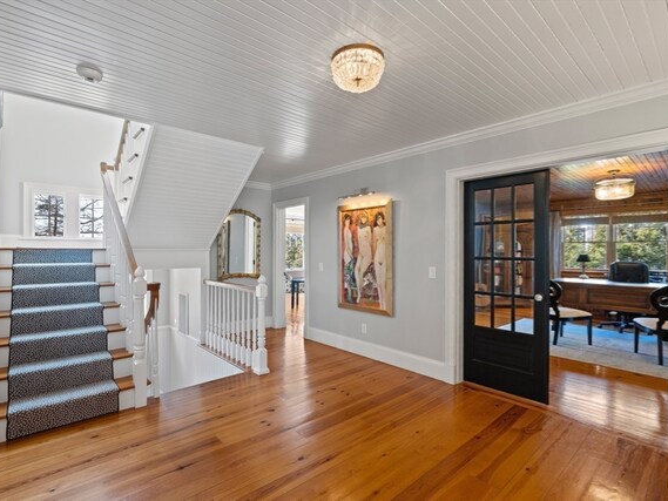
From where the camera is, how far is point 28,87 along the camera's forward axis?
8.02ft

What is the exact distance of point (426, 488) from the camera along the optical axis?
6.55 feet

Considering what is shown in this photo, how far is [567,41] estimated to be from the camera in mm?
1961

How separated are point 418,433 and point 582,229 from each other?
24.6ft

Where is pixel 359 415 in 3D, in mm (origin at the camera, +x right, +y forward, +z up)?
(210, 2851, -1363)

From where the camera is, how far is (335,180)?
4.90 m

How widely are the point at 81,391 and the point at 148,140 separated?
2273 millimetres

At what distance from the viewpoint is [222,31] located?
5.95ft

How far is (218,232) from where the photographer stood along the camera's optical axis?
5.36 m

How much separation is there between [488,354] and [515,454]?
1.21 m

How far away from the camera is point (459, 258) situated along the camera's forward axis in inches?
141

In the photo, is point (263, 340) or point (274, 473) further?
point (263, 340)

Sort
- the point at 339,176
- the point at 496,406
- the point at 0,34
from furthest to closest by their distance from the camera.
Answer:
the point at 339,176 → the point at 496,406 → the point at 0,34

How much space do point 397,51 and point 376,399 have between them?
9.12ft

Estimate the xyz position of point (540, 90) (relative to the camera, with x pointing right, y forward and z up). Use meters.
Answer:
(1.51, 2.57, 1.17)

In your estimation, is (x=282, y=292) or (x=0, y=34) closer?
(x=0, y=34)

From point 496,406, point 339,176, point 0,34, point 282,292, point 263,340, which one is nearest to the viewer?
point 0,34

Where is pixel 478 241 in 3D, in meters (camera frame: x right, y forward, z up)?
(1.46, 3.53, 0.10)

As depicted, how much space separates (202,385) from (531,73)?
377cm

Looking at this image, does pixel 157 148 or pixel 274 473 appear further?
pixel 157 148

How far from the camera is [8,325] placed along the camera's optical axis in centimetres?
286

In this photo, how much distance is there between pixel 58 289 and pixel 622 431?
507cm

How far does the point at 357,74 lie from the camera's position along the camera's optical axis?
1.90 m
